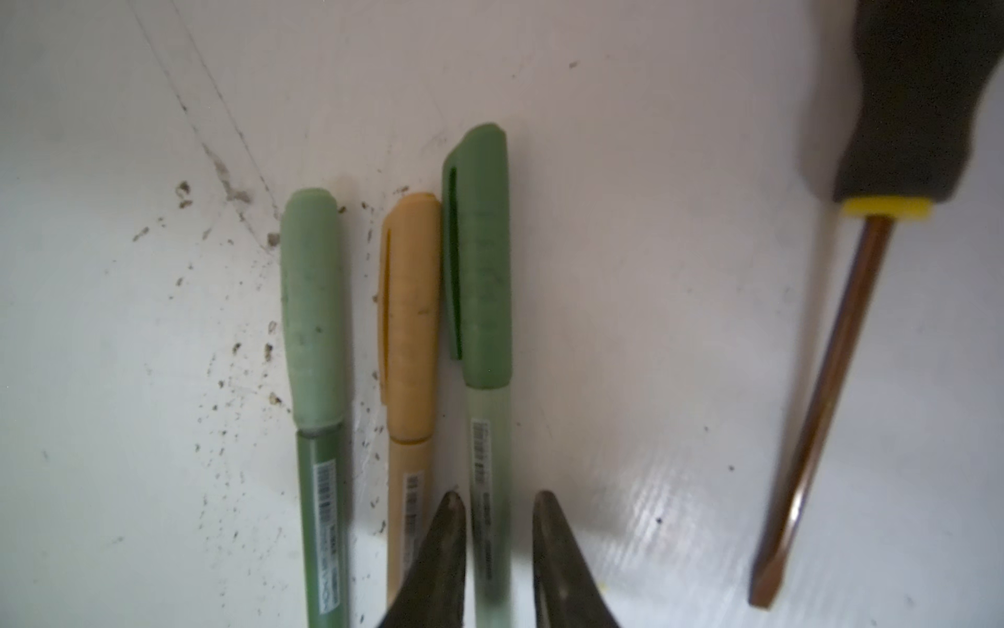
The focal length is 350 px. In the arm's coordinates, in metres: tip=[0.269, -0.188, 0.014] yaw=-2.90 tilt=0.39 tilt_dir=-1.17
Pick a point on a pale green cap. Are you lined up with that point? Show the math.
Pale green cap: pixel (312, 304)
Going straight down, the gripper lands at: (498, 516)
Gap right in the image: about -0.048 m
Gap up in the image: about 0.053 m
Image right, in the arm's axes = (cos(yaw), sin(yaw)) = (cos(-2.90), sin(-2.90)) = (-0.971, -0.239)
Image up, in the arm's axes = (-sin(yaw), cos(yaw)) = (0.239, -0.971)
Move = gap right * image right + gap up * image up = -0.048 * (-0.971, -0.239) + 0.053 * (0.239, -0.971) = (0.059, -0.040) m
Goal = tip + move = (0.269, -0.188) + (0.059, -0.040) = (0.328, -0.228) m
Distance to move = sqrt(0.059^2 + (-0.040)^2) = 0.071 m
Lined up (within 0.02 m)? 0.071 >= 0.02, so no
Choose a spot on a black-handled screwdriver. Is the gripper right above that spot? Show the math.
Black-handled screwdriver: pixel (918, 109)
Going straight down, the gripper lands at: (498, 516)
Gap right in the image: about 0.079 m
Gap up in the image: about 0.089 m
Image right, in the arm's axes = (cos(yaw), sin(yaw)) = (cos(-2.90), sin(-2.90)) = (-0.971, -0.239)
Image up, in the arm's axes = (-sin(yaw), cos(yaw)) = (0.239, -0.971)
Move = gap right * image right + gap up * image up = 0.079 * (-0.971, -0.239) + 0.089 * (0.239, -0.971) = (-0.055, -0.105) m
Goal = tip + move = (0.269, -0.188) + (-0.055, -0.105) = (0.214, -0.293) m
Distance to move = sqrt((-0.055)^2 + (-0.105)^2) = 0.119 m
Lined up (within 0.02 m)? 0.119 >= 0.02, so no
